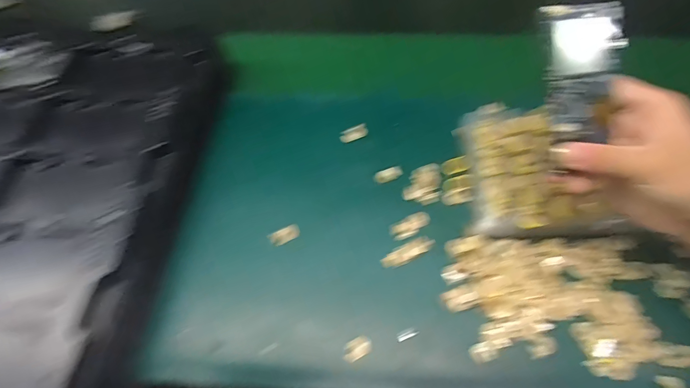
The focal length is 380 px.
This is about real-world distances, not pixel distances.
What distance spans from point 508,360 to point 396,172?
0.229 metres

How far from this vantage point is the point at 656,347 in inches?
13.11

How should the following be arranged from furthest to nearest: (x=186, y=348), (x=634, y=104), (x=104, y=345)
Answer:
1. (x=186, y=348)
2. (x=104, y=345)
3. (x=634, y=104)

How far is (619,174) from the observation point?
0.270m

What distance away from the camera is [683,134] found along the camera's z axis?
0.861ft

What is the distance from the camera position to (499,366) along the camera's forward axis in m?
0.336

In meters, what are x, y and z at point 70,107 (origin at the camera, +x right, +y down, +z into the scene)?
(-0.316, -0.101, 0.474)

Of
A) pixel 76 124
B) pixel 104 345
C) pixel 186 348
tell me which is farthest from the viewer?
pixel 76 124

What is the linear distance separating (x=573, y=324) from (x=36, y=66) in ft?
2.272

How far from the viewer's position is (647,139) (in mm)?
279

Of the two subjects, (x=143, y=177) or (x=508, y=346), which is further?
(x=143, y=177)

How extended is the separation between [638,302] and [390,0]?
72.3 centimetres

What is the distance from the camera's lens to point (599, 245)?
37.7 centimetres

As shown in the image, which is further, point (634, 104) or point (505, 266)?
point (505, 266)

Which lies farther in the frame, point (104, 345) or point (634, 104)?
point (104, 345)

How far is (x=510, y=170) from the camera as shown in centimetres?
38.6

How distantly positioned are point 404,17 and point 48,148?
691 mm

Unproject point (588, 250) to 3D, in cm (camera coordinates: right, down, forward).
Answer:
(25.6, 5.9, 37.9)

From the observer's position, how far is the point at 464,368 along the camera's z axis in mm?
338

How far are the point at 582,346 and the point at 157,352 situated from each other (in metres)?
0.397

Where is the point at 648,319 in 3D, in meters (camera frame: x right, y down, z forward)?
(0.292, 0.120, 0.341)

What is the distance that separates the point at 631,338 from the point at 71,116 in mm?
635

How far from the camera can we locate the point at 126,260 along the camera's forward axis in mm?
375
